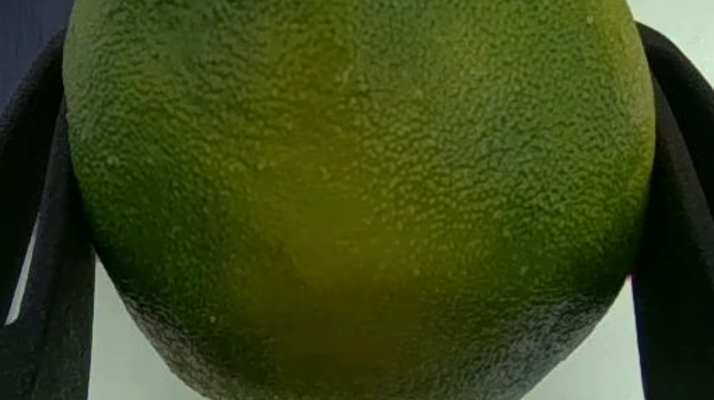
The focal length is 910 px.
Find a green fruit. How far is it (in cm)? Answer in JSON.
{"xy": [357, 84], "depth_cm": 8.2}
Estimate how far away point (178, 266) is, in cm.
8.9
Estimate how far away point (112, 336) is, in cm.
22.6
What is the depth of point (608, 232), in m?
0.091
